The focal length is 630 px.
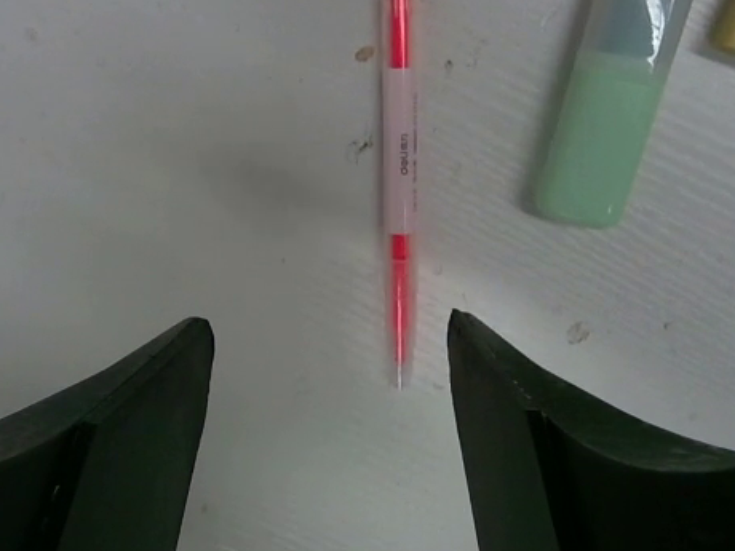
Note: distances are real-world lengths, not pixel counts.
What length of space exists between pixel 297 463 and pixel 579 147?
0.14 m

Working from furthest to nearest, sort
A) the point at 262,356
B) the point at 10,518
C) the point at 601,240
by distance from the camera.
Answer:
the point at 262,356 > the point at 601,240 > the point at 10,518

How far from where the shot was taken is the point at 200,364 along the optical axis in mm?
137

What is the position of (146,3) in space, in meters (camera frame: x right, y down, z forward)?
(-0.066, -0.081, 0.182)

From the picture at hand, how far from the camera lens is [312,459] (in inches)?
9.01

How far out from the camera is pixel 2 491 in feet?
0.20

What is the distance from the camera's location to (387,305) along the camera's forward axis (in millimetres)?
205

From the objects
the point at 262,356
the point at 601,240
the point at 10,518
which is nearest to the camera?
the point at 10,518

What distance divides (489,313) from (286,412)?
0.08m

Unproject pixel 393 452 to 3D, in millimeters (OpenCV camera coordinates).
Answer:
(9, 62, 224)

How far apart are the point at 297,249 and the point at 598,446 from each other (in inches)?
5.55

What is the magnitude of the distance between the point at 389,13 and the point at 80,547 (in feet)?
0.49

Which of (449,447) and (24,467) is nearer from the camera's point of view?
(24,467)

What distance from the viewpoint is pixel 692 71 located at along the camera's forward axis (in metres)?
0.17

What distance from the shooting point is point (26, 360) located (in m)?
0.23

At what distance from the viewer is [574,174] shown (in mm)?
169

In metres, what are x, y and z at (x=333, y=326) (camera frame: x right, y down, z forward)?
(-0.011, 0.017, 0.210)

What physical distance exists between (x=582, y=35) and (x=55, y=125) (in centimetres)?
16.3

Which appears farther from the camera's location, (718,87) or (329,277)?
(329,277)

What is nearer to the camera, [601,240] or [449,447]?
[601,240]

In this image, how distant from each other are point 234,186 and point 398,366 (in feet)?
0.26

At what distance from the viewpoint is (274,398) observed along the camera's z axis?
0.22 meters

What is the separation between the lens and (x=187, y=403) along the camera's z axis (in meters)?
0.13
